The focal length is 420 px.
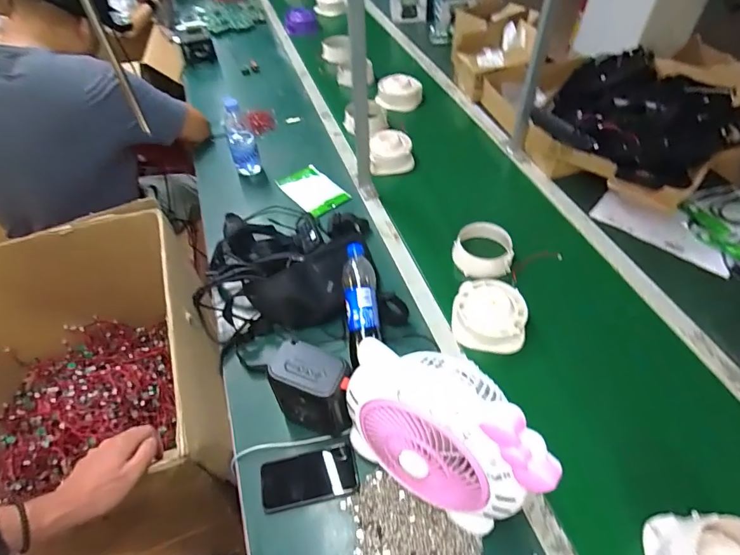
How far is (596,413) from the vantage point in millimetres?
1063

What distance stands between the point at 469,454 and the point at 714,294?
70.6cm

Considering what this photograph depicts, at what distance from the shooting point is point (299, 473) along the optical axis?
66.7 centimetres

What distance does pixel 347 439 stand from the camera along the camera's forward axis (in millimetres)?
696

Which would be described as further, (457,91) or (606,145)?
(457,91)

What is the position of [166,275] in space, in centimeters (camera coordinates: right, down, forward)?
(-36.3, -0.3, 75.7)

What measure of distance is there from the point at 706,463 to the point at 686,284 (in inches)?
15.33

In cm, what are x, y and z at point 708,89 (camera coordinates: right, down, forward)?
(85.0, -47.1, 106.7)

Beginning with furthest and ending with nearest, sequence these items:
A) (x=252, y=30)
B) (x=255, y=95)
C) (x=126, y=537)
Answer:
(x=252, y=30), (x=255, y=95), (x=126, y=537)

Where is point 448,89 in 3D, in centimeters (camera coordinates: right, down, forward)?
(24.8, -59.5, 134.6)

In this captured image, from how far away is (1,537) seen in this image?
43.0 cm

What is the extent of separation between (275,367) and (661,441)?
2.994 ft

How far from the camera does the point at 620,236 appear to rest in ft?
3.190

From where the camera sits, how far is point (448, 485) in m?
0.537

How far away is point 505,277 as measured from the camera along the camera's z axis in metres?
0.910

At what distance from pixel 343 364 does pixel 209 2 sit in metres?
1.795

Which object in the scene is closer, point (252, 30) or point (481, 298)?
point (481, 298)

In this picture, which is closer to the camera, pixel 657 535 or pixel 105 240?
pixel 657 535

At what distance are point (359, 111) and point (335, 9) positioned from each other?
0.793 metres

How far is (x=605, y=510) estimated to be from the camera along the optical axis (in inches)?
38.89

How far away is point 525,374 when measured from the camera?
1154 millimetres

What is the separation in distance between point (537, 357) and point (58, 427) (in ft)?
3.564

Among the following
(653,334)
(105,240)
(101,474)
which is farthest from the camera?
(653,334)
